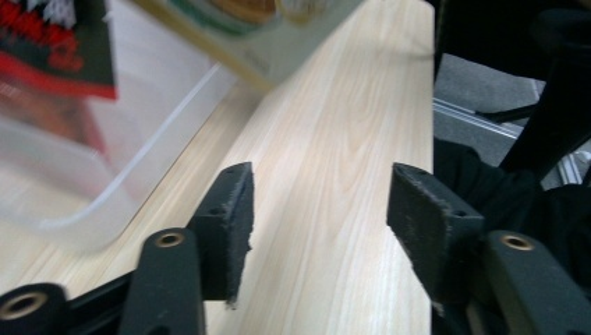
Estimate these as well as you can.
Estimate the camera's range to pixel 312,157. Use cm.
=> 24.2
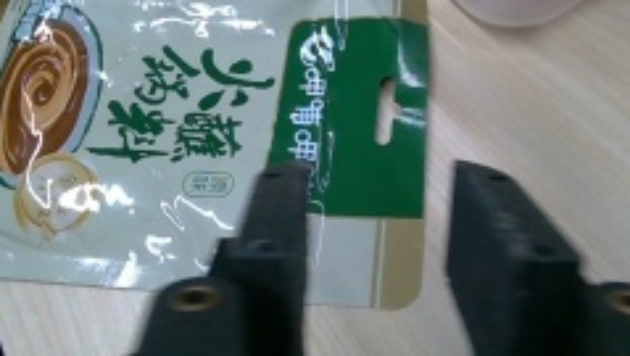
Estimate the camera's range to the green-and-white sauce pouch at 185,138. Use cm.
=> 19.4
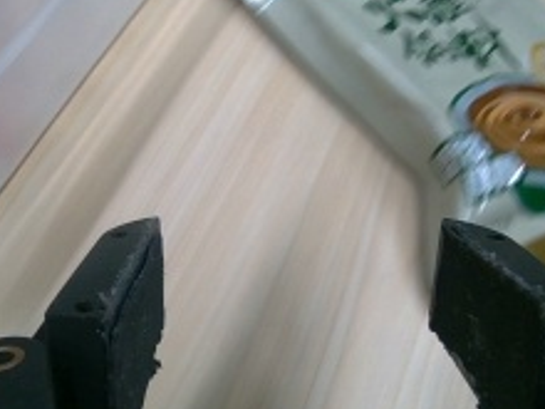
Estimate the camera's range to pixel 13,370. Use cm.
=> 6.2
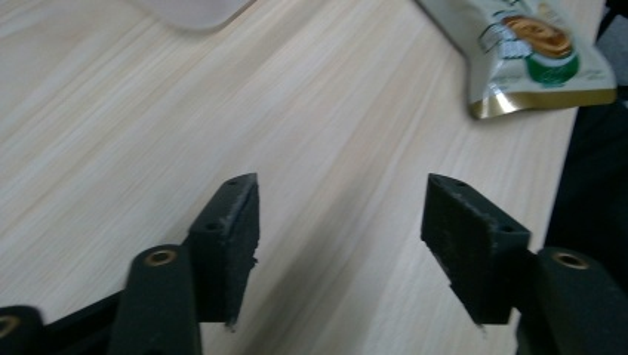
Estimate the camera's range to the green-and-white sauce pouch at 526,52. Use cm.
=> 17.4
